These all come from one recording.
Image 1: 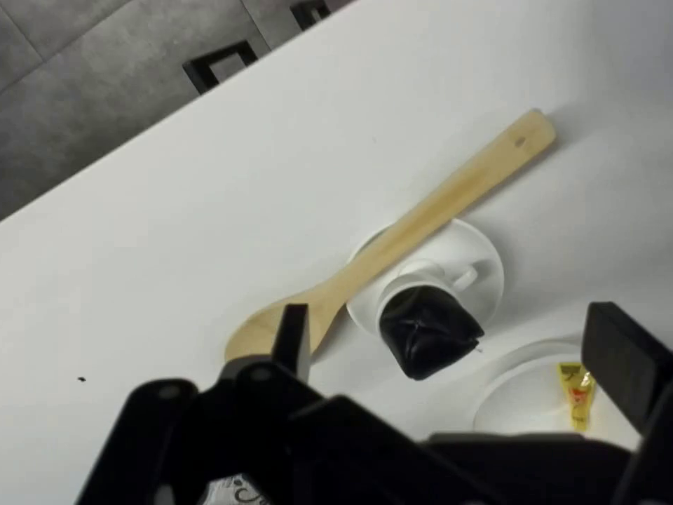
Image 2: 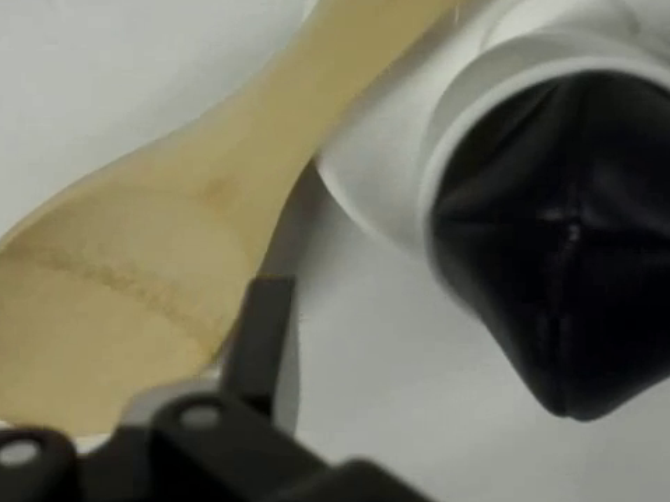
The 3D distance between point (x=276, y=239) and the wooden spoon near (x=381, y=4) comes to 0.09 metres.
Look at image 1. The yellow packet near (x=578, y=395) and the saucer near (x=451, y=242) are 0.17 metres apart.
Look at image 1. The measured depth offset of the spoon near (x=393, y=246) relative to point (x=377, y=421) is 0.27 metres.
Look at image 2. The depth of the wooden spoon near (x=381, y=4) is 0.20 metres.
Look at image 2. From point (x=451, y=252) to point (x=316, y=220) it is 0.09 metres.
